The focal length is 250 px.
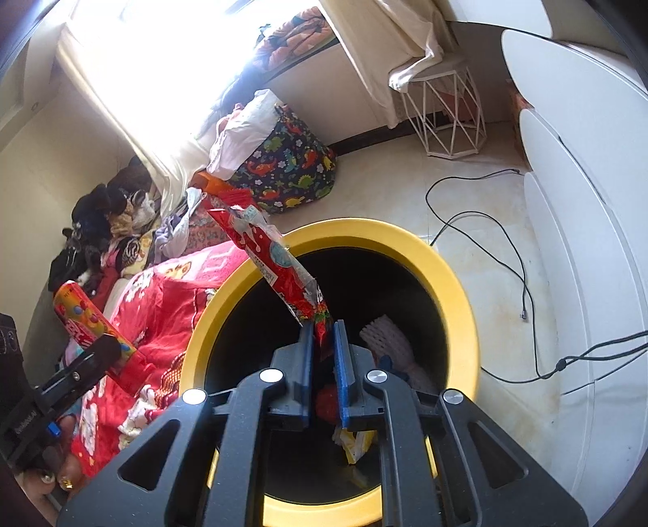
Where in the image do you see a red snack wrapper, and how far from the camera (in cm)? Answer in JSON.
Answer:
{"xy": [271, 259], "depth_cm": 12.5}

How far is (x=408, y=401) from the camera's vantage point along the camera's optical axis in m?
0.064

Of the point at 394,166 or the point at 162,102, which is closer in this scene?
the point at 394,166

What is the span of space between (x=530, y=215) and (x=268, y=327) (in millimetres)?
769

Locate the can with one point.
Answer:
(87, 320)

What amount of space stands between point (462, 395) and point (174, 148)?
6.560 feet

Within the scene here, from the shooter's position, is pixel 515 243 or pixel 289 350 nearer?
pixel 289 350

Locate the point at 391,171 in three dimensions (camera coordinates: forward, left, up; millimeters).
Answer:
(1111, -332, 458)

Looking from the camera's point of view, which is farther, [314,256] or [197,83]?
[197,83]

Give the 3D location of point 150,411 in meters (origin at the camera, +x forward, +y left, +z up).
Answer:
(0.233, 0.235, -0.198)

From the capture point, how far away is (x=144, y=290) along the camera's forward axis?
0.500 m

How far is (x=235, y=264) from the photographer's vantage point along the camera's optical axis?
364mm

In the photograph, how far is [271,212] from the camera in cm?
141.0

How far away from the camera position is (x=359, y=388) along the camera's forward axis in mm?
76

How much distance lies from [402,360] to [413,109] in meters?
1.082

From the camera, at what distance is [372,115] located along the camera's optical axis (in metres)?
1.165

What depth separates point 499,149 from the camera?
2.633ft

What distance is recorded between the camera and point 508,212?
0.654m

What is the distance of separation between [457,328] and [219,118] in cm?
177.8
